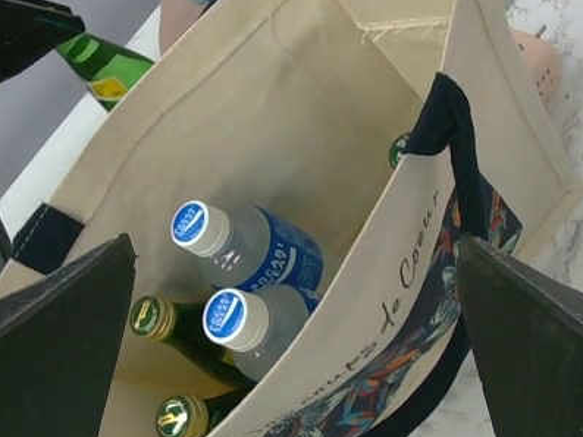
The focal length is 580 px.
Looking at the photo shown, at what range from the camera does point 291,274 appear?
0.39 metres

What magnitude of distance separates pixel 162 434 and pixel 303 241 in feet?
0.50

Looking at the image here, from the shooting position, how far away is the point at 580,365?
8.6 centimetres

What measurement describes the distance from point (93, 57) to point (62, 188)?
194 millimetres

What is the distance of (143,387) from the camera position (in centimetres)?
40.4

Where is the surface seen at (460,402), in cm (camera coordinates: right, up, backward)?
(12.5, -13.6, -43.3)

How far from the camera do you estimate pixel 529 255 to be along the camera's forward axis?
1.426 ft

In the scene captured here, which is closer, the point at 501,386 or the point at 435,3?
the point at 501,386

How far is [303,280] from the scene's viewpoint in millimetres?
397

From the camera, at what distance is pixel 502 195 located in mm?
368

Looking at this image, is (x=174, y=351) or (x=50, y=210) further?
(x=174, y=351)

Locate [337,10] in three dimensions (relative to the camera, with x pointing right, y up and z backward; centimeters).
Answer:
(2.9, 13.0, -35.0)

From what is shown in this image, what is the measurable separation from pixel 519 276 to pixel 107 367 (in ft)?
0.30

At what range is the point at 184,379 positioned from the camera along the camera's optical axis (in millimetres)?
439

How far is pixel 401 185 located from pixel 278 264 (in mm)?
155

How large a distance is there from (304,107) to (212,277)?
0.13m

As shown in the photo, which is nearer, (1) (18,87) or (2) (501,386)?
(2) (501,386)

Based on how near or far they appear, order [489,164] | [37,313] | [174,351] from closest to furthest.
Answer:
[37,313] → [489,164] → [174,351]

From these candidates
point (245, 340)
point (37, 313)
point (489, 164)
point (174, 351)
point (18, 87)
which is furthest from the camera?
point (18, 87)

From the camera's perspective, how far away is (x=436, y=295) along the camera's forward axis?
33.7cm

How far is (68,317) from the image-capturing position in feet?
0.36

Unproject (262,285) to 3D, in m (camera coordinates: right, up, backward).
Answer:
(-0.019, -0.042, -0.372)

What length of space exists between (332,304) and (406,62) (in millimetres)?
159
